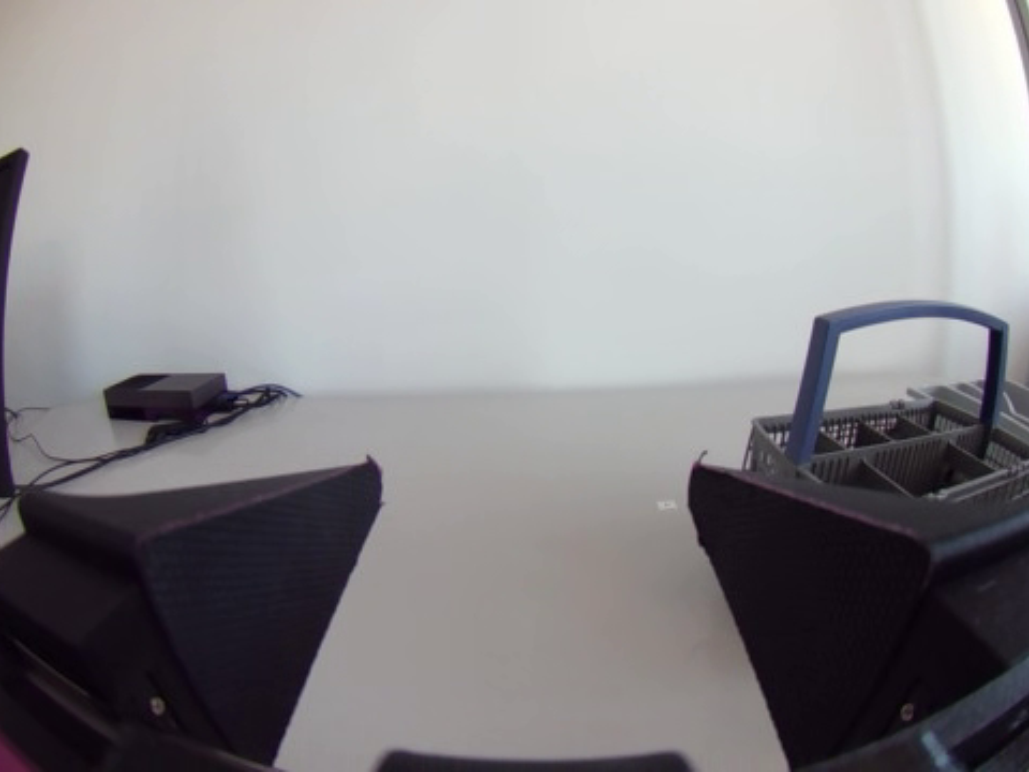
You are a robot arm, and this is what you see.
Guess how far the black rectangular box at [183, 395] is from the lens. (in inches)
25.2
